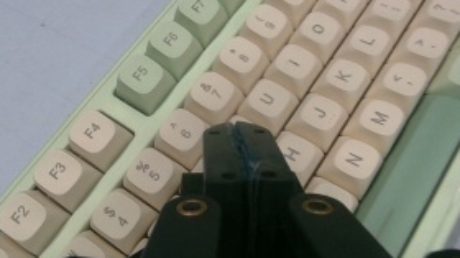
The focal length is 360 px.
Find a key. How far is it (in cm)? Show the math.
Location: (314, 119)
Edges: (306, 139), (330, 99)
Apparent size = √((330 - 306)² + (139 - 99)²) = 47 px
Real size ≈ 1.7 cm
Distance from the camera = focal length · real size / apparent size = 360 · 1.7 / 47 = 13.0 cm
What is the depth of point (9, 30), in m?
0.208
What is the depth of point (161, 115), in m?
0.139
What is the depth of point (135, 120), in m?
0.140
